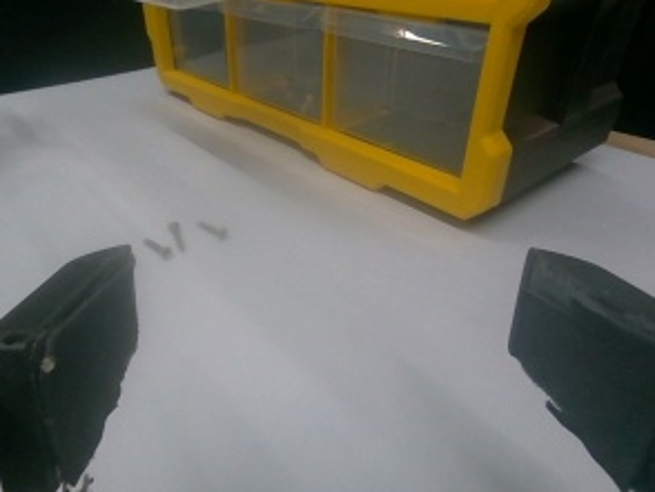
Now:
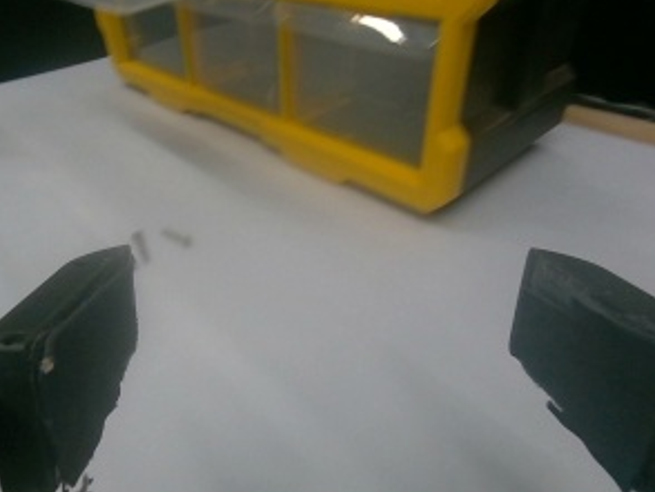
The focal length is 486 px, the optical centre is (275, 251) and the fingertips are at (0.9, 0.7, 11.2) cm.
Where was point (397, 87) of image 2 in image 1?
[438, 102]
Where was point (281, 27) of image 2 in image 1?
[327, 31]
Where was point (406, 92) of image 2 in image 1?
[446, 106]
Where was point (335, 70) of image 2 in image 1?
[377, 77]
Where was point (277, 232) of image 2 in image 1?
[311, 231]
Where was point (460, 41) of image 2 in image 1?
[508, 44]
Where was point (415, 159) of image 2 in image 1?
[456, 165]
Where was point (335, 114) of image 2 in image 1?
[375, 124]
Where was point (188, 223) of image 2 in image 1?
[223, 218]
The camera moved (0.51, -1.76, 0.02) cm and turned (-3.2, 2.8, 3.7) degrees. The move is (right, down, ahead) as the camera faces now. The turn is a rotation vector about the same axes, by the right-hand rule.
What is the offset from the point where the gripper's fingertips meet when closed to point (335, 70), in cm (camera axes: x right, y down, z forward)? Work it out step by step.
Same point in image 1: (377, 77)
Lens distortion: small
Without the rotation = (377, 77) rotated by (3.2, -2.8, -3.7) degrees = (342, 42)
Disparity in y = 42 − 70 = -28 px
Pixels from centre = 42 − 251 = -209 px
Depth = (focal length × move down − pixels from centre × move ahead) ÷ disparity = (486 × (-1.76) − (-209) × 0.02) ÷ (-28) = (-855.36 − (-4.18)) ÷ (-28) = -851.18 ÷ (-28) = 30.4 cm
Right of the camera = (x − centre x) × depth ÷ focal length = (335 − 275) × 30.4 ÷ 486 = 3.8 cm
Down from the camera = (y − centre y) × depth ÷ focal length = (70 − 251) × 30.4 ÷ 486 = -11.3 cm
From the fingertips = (right, down, depth) − fingertips = (3.8, -11.3, 30.4) − (0.9, 0.7, 11.2) = (2.9, -12.0, 19.2) cm
Would the fingertips close on that exact spot? no
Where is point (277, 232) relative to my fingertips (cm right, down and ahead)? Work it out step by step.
Same point in image 1: (311, 231)
Lens distortion: small
Without the rotation = (311, 231) rotated by (3.2, -2.8, -3.7) degrees = (285, 202)
Disparity in y = 202 − 232 = -30 px
Pixels from centre = 202 − 251 = -49 px
Depth = (focal length × move down − pixels from centre × move ahead) ÷ disparity = (486 × (-1.76) − (-49) × 0.02) ÷ (-30) = (-855.36 − (-0.98)) ÷ (-30) = -854.38 ÷ (-30) = 28.5 cm
Right of the camera = (x − centre x) × depth ÷ focal length = (277 − 275) × 28.5 ÷ 486 = 0.1 cm
Down from the camera = (y − centre y) × depth ÷ focal length = (232 − 251) × 28.5 ÷ 486 = -1.1 cm
From the fingertips = (right, down, depth) − fingertips = (0.1, -1.1, 28.5) − (0.9, 0.7, 11.2) = (-0.8, -1.8, 17.3) cm
Would the fingertips close on that exact spot? no
